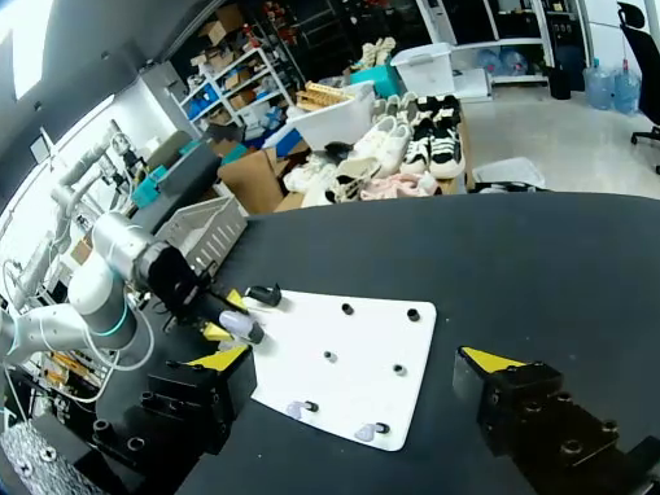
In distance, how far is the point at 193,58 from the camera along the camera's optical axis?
3063mm

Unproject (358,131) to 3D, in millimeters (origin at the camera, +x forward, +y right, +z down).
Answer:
(1165, 122, -530)

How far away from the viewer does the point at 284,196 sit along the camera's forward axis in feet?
5.650

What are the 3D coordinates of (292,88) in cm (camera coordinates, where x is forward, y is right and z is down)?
(322.5, -54.9, -213.3)

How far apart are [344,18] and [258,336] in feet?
12.523

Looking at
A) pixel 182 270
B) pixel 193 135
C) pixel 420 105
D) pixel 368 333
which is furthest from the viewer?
pixel 193 135

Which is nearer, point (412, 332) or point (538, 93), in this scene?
point (412, 332)

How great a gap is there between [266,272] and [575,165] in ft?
6.056

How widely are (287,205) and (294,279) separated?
0.732m

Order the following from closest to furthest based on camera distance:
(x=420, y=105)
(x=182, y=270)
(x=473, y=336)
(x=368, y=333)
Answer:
(x=473, y=336) < (x=368, y=333) < (x=182, y=270) < (x=420, y=105)

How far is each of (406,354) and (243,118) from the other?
4.188 metres

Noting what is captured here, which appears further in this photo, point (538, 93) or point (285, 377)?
point (538, 93)

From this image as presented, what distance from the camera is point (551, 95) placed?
1684mm

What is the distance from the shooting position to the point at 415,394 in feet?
0.712

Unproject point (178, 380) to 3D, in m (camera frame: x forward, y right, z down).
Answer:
(0.065, -0.046, 0.039)

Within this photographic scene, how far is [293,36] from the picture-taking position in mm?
2884

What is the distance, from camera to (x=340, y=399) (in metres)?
0.247

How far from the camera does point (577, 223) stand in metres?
0.237

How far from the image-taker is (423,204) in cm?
39.1

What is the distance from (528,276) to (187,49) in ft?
18.801

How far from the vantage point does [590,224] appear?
0.224 meters

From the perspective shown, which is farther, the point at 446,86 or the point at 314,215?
the point at 446,86

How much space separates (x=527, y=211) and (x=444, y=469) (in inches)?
12.52
